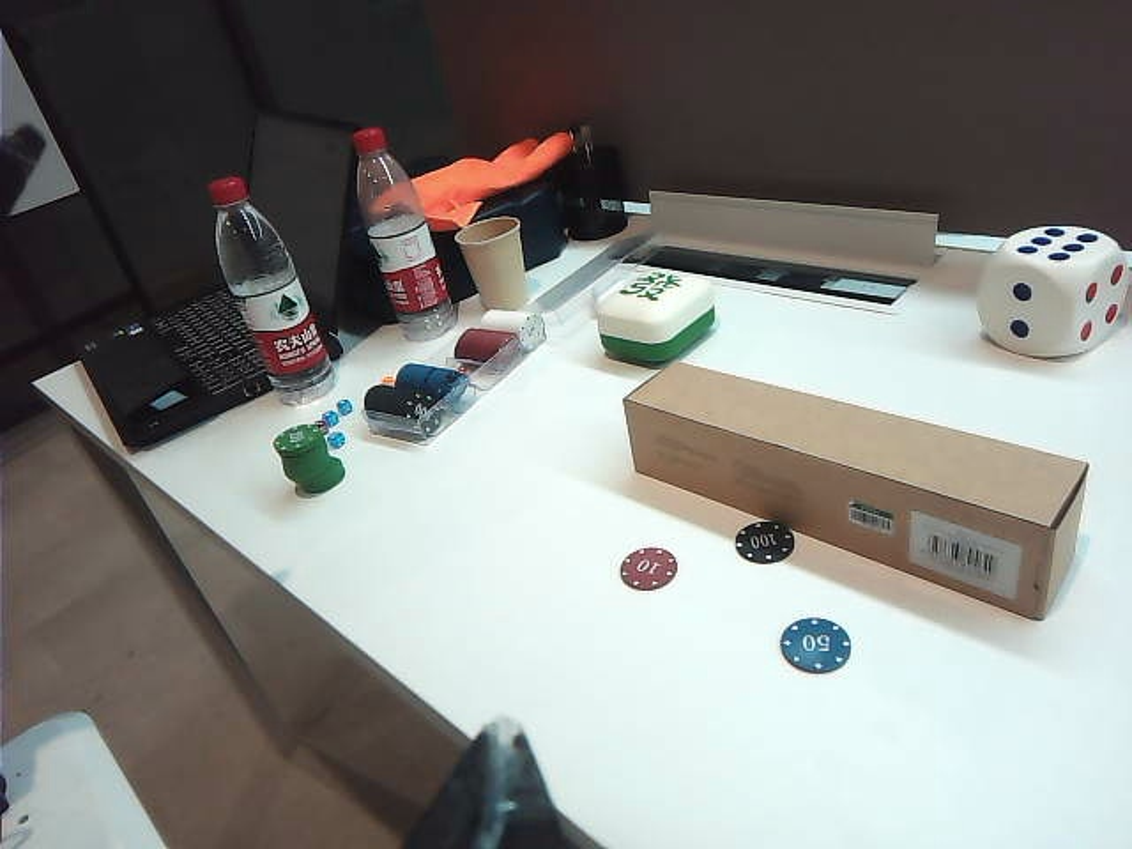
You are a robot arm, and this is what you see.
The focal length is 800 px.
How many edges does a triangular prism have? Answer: Nine edges
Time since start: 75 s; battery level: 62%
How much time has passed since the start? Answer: 75 s
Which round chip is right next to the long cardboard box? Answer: The black 100 chip
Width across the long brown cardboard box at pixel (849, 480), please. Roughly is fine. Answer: 4 in.
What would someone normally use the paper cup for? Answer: It is normally used for holding a drink.
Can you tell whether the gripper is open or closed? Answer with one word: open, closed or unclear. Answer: Unclear
